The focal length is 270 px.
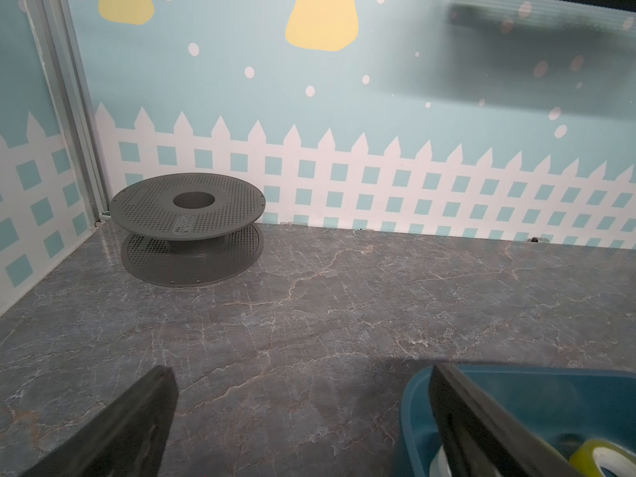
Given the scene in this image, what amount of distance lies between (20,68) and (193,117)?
0.20 meters

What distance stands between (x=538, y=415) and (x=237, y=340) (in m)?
0.28

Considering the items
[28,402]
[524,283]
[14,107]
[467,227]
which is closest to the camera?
[28,402]

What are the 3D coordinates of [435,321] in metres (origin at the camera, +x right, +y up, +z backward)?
(0.141, -0.094, -0.340)

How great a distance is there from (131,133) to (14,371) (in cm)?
33.5

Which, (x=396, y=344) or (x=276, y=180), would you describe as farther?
(x=276, y=180)

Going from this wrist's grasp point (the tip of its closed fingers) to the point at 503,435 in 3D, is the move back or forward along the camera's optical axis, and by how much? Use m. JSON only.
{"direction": "back", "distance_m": 0.029}

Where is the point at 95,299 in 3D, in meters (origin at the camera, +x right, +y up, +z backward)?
(-0.246, -0.063, -0.277)

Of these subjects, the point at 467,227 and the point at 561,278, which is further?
the point at 467,227

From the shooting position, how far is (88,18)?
0.34m

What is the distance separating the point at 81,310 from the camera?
26.3 centimetres

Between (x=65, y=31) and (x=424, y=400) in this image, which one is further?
(x=65, y=31)

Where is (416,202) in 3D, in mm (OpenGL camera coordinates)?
(192, 68, -538)

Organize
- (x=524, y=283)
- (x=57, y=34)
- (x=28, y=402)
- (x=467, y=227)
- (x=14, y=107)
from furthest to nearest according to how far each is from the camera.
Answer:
(x=467, y=227) > (x=524, y=283) > (x=57, y=34) > (x=14, y=107) > (x=28, y=402)

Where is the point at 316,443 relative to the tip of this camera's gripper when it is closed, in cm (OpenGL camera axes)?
(0.5, -9.9, -11.3)

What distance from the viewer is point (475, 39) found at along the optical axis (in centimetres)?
41.8

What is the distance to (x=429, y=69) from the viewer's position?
429mm

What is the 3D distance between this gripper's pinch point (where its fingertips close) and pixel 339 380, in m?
0.18

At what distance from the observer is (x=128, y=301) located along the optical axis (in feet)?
0.93

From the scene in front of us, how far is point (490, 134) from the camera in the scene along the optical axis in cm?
49.2

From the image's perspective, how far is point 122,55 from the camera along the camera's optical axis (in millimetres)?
359

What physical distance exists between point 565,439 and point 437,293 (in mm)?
169

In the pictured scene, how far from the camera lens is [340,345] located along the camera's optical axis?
0.29 metres

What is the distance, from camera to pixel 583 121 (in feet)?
1.66

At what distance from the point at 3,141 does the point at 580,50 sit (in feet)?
2.69

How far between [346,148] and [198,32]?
27.6cm

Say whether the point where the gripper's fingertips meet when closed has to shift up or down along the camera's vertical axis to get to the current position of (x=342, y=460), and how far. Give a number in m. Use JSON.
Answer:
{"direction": "down", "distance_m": 0.106}
